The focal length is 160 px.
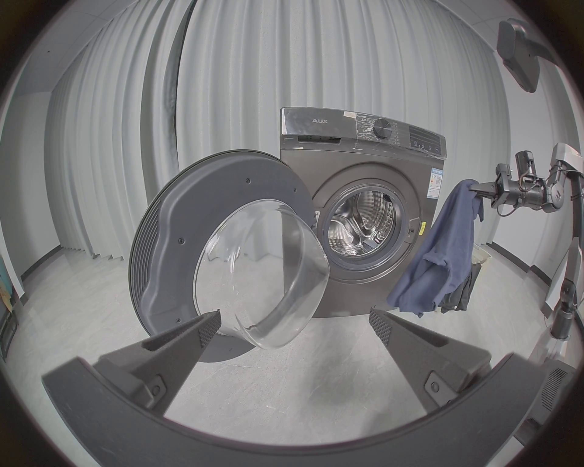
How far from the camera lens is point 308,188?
469mm

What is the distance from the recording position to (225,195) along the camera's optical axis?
20.8 cm

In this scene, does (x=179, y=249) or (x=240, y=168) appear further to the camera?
(x=240, y=168)

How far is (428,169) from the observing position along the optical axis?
424mm

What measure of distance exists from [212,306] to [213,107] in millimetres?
1083

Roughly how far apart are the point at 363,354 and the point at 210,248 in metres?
0.719

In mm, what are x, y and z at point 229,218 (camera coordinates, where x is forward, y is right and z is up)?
(224, -93, 22)

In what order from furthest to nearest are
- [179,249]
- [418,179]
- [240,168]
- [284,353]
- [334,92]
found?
[334,92] > [284,353] > [418,179] > [240,168] > [179,249]

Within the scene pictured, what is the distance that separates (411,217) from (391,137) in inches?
11.88

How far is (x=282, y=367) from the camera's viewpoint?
1.635 ft

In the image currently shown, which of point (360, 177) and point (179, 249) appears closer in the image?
point (179, 249)

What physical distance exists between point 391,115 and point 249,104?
935mm

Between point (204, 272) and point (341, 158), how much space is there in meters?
0.447

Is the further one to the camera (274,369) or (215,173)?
(274,369)

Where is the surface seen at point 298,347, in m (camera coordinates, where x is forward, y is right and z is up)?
(0.585, 0.030, -0.487)

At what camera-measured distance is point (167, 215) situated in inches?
5.99

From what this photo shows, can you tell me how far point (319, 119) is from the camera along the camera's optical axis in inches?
14.98

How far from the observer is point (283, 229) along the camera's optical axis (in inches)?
12.34

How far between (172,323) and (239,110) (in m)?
1.053

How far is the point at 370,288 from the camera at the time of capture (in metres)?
0.630

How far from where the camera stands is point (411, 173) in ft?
1.428

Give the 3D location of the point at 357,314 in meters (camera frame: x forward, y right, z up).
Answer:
(0.703, 0.331, -0.409)

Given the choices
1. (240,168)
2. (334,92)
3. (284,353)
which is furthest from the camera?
(334,92)
